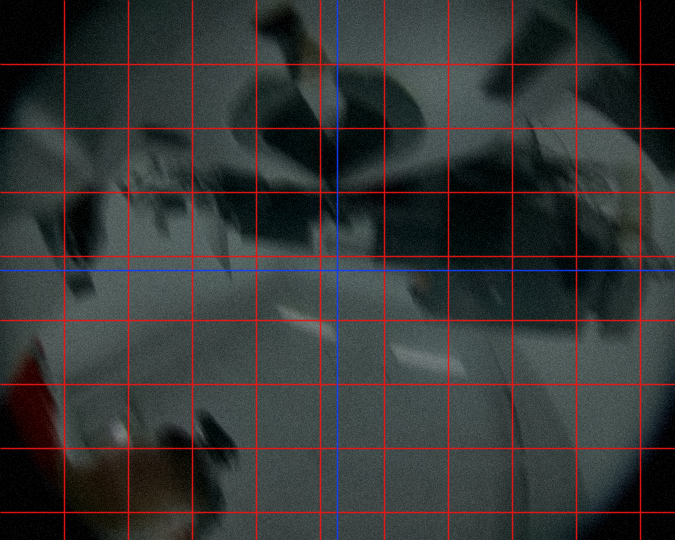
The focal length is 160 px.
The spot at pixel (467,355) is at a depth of 2.70 metres.
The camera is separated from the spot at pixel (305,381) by 2.18 metres.
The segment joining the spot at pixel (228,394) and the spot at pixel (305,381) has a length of 1.18 metres.
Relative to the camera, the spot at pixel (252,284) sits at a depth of 3.11 metres.
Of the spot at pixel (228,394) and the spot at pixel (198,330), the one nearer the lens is the spot at pixel (228,394).
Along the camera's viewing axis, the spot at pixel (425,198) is 0.43 metres out.
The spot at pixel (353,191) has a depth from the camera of 0.46 metres.
